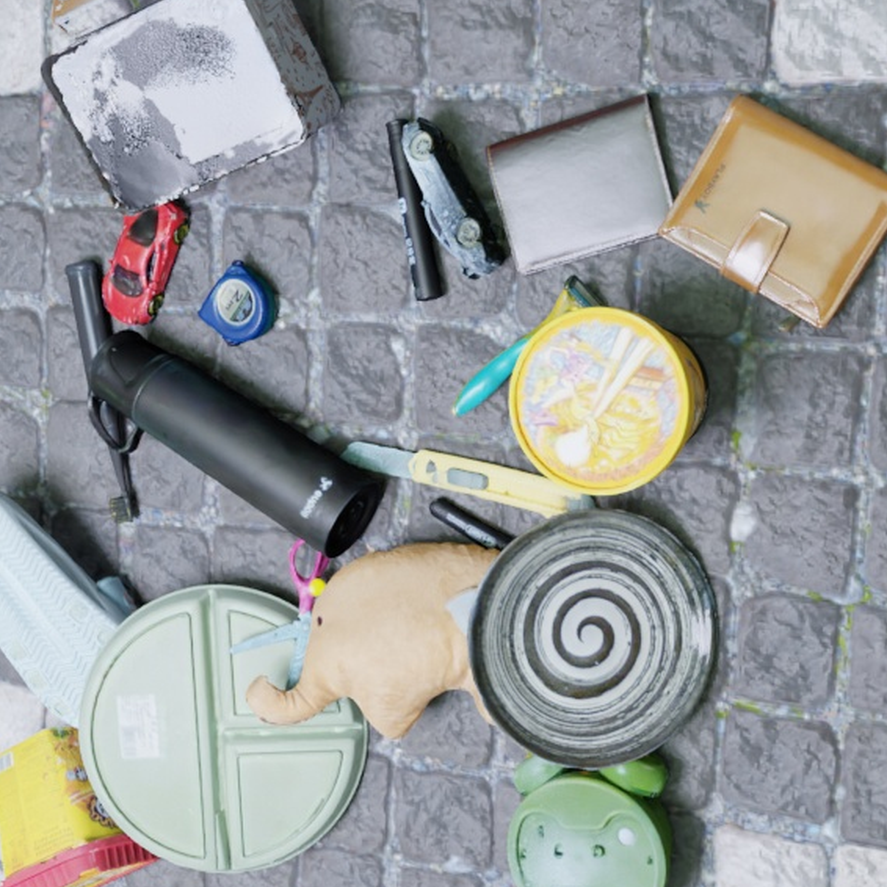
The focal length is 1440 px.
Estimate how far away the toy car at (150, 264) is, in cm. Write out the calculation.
Opposite edges: (174, 201), (128, 325)
True size ≈ 10.5 cm
Apparent size = sqrt((174 - 128)^2 + (325 - 201)^2) = 132 px
Distance = focal length * true size / apparent size = 1440 * 10.5 / 132 = 114.5 cm
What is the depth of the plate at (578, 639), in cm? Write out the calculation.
Opposite edges: (593, 509), (593, 769)
True size ≈ 17.9 cm
Apparent size = 769 - 509 = 260 px
Distance = focal length * true size / apparent size = 1440 * 17.9 / 260 = 99.1 cm
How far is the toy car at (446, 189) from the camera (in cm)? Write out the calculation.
Opposite edges: (406, 121), (488, 274)
True size ≈ 12.2 cm
Apparent size = sqrt((488 - 406)^2 + (274 - 121)^2) = 174 px
Distance = focal length * true size / apparent size = 1440 * 12.2 / 174 = 101.0 cm
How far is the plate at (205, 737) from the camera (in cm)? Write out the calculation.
Opposite edges: (78, 728), (368, 728)
True size ≈ 22.4 cm
Apparent size = 368 - 78 = 290 px
Distance = focal length * true size / apparent size = 1440 * 22.4 / 290 = 111.2 cm
